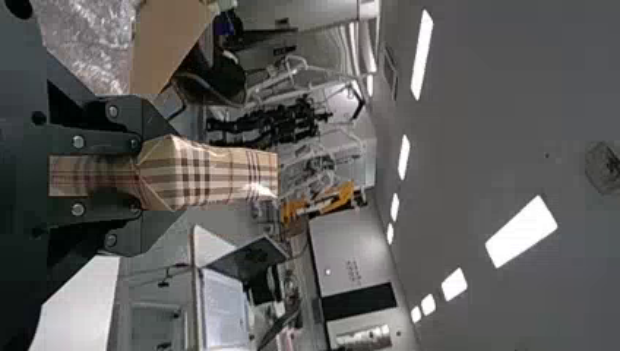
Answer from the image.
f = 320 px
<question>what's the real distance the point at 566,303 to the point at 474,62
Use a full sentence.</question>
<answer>The estimated distance from the point at 474,62 to the point at 566,303 is 2.12m.</answer>
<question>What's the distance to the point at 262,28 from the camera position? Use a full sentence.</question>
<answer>The point at 262,28 sits 4.87m from the camera.</answer>
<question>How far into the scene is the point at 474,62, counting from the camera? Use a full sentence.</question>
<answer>From the viewpoint of this photo, the point at 474,62 is 2.92m away.</answer>
